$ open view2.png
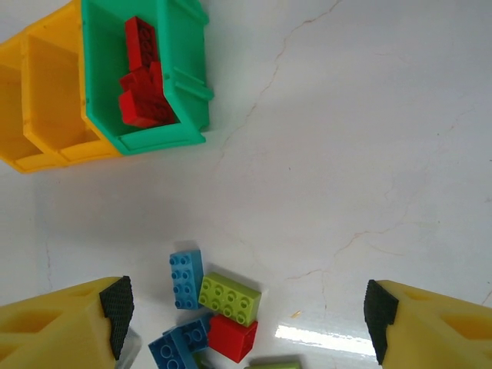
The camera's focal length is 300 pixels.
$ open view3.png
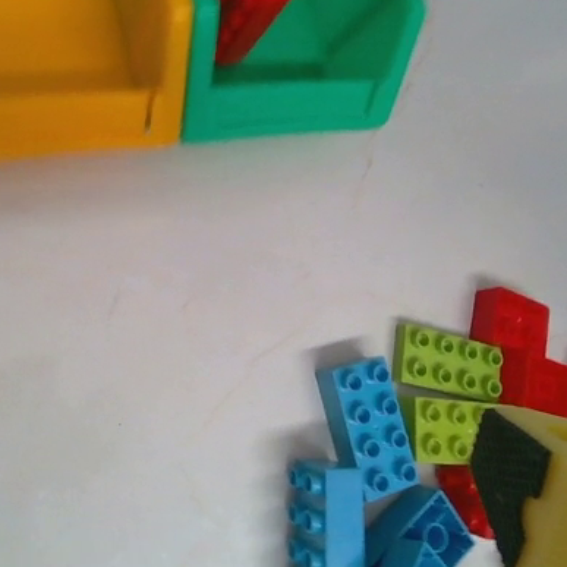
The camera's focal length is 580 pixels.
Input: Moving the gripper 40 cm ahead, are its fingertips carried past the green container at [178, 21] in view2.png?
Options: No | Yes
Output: Yes
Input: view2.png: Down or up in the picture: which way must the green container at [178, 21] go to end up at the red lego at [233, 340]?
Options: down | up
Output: down
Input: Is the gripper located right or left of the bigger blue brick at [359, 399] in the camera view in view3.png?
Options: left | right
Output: left
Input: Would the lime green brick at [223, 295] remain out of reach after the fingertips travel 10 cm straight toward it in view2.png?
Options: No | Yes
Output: Yes
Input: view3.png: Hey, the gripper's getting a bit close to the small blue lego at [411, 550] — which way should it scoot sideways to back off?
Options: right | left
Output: left
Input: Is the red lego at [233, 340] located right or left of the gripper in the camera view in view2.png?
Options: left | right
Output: left
